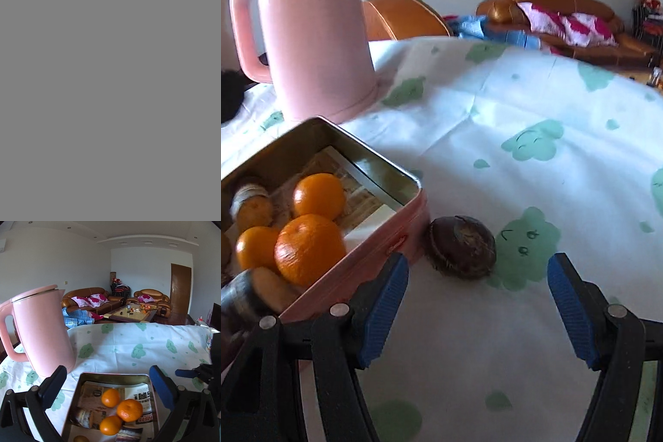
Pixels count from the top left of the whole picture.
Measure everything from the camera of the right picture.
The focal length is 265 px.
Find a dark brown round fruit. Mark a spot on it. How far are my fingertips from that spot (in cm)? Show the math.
Where the fingertips would meet: pixel (479, 261), depth ≈ 12.9 cm
Dark brown round fruit: pixel (463, 246), depth ≈ 14.2 cm
Ahead = object depth − fingertip depth = 14.2 − 12.9 = 1.3 cm
Right of the fingertips ≈ -0.9 cm
Down from the fingertips ≈ -0.5 cm
Straight-line distance = √(ahead² + right² + down²) = √(1.3² + (-0.9)² + (-0.5)²) = 1.7 cm
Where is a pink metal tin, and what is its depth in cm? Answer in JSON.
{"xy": [370, 249], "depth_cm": 11.9}
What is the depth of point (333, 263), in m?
0.13
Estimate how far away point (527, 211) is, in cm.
19.2
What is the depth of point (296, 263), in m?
0.12
